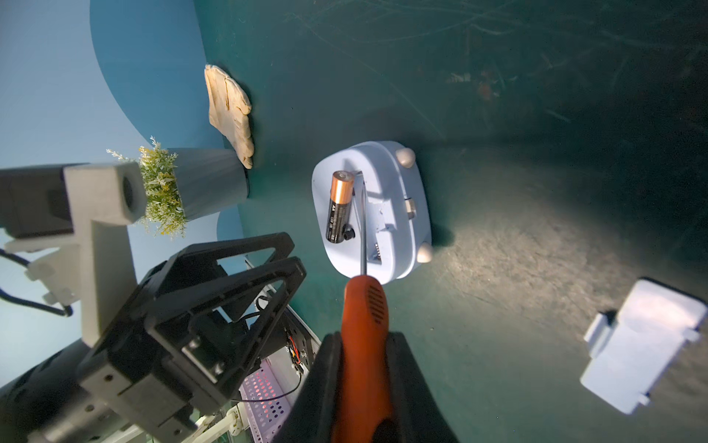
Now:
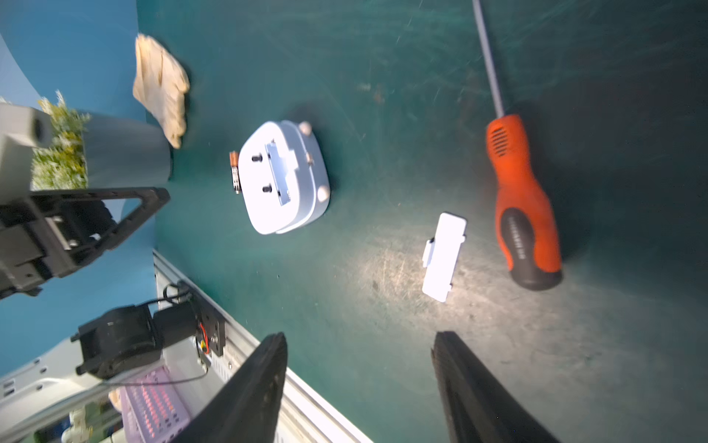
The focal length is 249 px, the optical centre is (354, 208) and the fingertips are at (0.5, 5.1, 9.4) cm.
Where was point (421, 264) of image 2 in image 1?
[584, 349]
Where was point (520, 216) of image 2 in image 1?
out of view
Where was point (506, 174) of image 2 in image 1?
out of view
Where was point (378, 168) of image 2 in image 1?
[490, 196]
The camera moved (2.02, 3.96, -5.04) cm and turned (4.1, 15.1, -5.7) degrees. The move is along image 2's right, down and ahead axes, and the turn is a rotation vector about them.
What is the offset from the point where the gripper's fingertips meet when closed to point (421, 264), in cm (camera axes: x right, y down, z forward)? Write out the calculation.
Match in image 1: (584, 349)
Lens distortion: small
Without the rotation = (584, 349) rotated by (-4.1, -15.1, 5.7) degrees = (478, 363)
Shift in y = 363 - 264 = 99 px
Pixels from centre = 363 - 208 = 155 px
Depth = (focal length × move down - pixels from centre × move ahead) / shift = (249 × 3.96 - 155 × (-5.04)) / 99 = (986.04 - (-781.2)) / 99 = 1767.24 / 99 = 17.9 cm
Right of the camera ≈ 4.9 cm
Down from the camera ≈ 3.8 cm
Offset = (right, down, depth) - fingertips = (4.9, 3.8, 17.9) - (0.5, 5.1, 9.4) = (4.4, -1.3, 8.5) cm
If I closed now, would that point be between the fingertips? no
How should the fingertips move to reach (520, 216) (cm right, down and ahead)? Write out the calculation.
Match in image 1: out of view, so can't triangulate
Depth by eye ≈ 12.5 cm
Right of the camera = (x - centre x) × depth / focal length = (520 - 354) × 12.5 / 249 = 8.3 cm
Down from the camera = (y - centre y) × depth / focal length = (216 - 208) × 12.5 / 249 = 0.4 cm
Offset = (right, down, depth) - fingertips = (8.3, 0.4, 12.5) - (0.5, 5.1, 9.4) = (7.8, -4.7, 3.1) cm
If I closed now, would that point be between the fingertips? no
